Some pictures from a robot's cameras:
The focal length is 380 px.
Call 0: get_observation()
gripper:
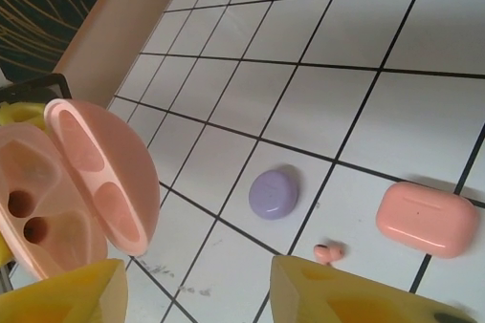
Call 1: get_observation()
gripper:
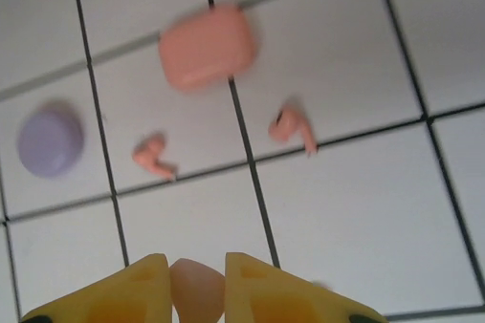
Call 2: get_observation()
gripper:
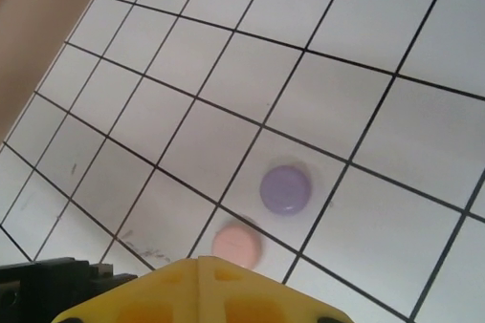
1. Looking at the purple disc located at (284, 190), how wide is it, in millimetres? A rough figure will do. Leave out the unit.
52
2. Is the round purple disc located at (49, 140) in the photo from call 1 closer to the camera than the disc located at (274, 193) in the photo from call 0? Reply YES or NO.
YES
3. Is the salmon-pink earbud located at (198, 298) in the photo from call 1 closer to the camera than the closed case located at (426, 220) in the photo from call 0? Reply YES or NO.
YES
